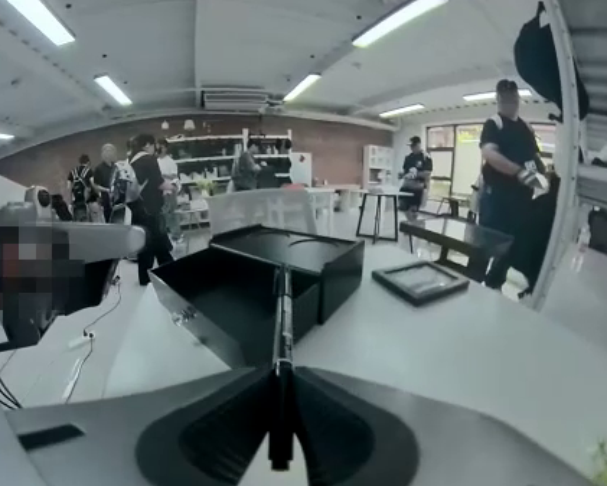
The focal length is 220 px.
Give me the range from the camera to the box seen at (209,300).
About 0.328 m.
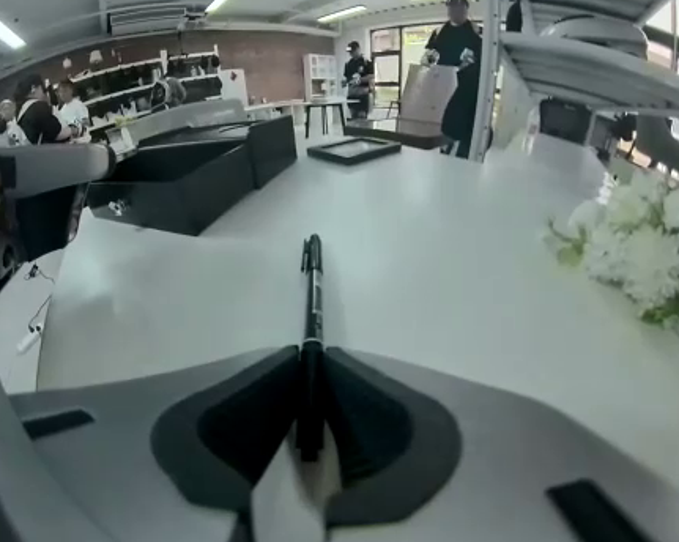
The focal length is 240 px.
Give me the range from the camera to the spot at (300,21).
About 3.475 m.
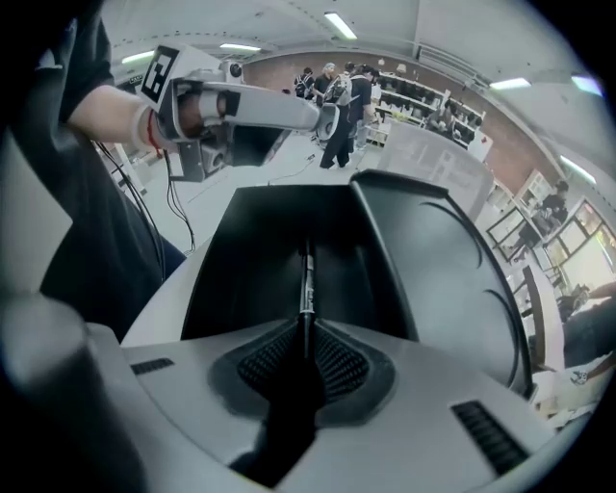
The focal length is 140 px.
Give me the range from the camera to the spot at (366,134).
About 2.517 m.
